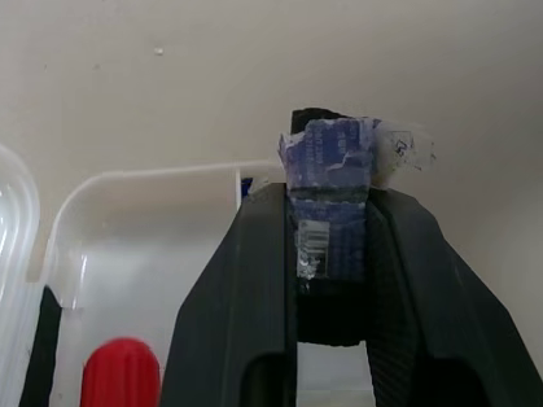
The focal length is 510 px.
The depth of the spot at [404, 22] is 20.5 centimeters.
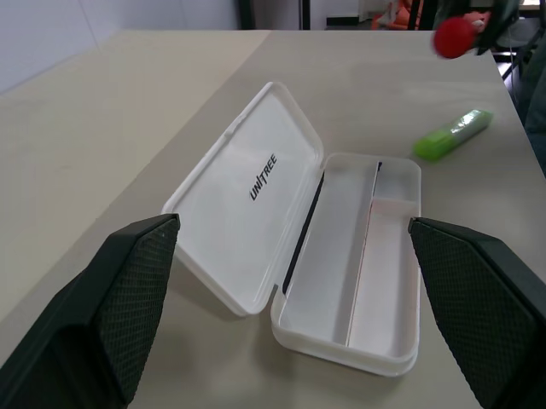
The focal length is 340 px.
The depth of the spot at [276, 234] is 25.0 centimeters.
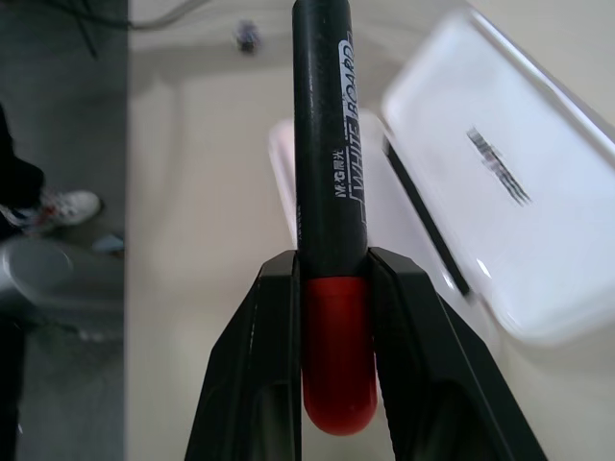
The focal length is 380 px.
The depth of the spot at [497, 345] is 21.5 centimeters.
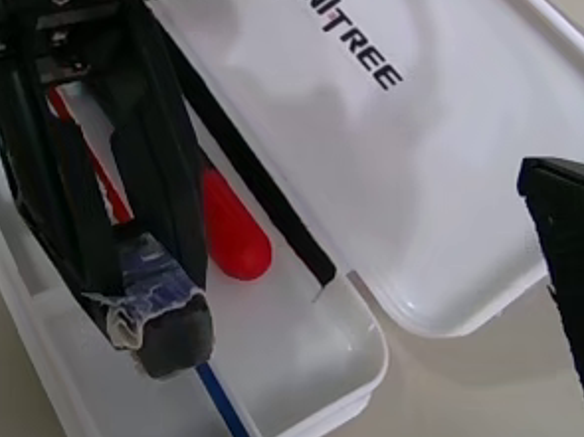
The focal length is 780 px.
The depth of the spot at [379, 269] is 25.0 centimeters.
